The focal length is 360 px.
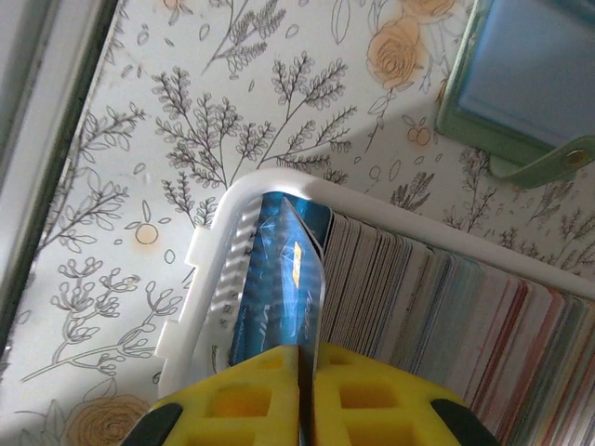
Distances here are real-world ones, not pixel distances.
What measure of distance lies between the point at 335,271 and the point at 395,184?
0.271 ft

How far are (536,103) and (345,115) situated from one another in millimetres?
105

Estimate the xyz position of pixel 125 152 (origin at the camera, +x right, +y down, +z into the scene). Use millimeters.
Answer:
(-70, -28, 146)

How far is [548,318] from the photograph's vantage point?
6.30 inches

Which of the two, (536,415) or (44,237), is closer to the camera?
(44,237)

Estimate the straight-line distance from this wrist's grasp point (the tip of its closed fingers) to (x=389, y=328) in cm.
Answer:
5.1

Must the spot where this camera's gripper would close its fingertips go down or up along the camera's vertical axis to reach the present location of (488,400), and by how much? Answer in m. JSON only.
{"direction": "down", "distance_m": 0.044}

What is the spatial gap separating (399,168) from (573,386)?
5.41 inches

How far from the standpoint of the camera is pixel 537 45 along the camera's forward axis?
0.590 ft

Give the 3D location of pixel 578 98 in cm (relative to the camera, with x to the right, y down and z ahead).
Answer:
(15.2, -6.8, 19.6)

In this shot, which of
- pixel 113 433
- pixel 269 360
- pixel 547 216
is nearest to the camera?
pixel 269 360

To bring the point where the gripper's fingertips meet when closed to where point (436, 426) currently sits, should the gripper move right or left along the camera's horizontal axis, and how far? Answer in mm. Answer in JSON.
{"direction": "right", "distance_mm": 20}

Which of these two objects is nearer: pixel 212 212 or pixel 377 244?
pixel 377 244

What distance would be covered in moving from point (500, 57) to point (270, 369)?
0.183 meters

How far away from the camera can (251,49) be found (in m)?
0.152

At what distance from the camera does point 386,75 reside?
172mm

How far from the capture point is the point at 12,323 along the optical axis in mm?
146

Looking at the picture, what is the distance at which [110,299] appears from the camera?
0.156 metres

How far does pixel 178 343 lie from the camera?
0.413 feet

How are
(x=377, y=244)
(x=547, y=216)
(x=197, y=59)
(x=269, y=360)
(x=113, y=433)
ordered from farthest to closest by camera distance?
1. (x=547, y=216)
2. (x=113, y=433)
3. (x=197, y=59)
4. (x=377, y=244)
5. (x=269, y=360)

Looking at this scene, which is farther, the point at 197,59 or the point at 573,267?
the point at 573,267

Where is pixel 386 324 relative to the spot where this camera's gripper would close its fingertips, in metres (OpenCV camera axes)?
(0.030, 0.002, 0.039)

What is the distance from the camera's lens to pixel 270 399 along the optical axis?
6.9cm

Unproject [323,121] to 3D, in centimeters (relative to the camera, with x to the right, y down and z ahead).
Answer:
(1.1, -4.7, 16.8)

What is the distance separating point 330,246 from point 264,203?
0.154ft

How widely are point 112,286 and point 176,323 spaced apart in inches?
1.92

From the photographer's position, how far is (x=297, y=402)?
64 millimetres
